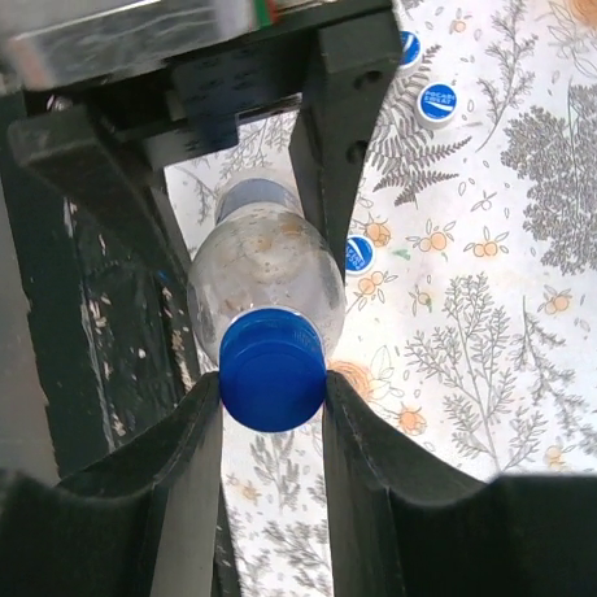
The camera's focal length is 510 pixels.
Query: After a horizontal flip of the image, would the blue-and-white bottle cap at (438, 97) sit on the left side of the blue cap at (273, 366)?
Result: Yes
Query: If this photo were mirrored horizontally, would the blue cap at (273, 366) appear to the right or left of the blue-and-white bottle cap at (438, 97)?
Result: Right
